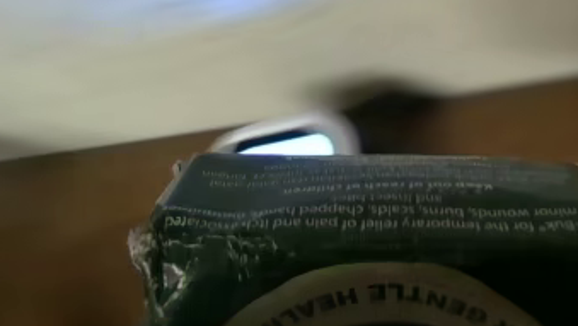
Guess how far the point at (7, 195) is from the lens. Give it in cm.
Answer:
65.9 centimetres
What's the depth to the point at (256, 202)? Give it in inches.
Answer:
3.0 inches
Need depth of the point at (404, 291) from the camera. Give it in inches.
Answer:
2.6 inches
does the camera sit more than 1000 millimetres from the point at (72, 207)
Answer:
Nope
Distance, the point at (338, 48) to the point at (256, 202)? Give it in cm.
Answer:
24.1 centimetres
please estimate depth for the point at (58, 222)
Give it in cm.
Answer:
57.7 centimetres
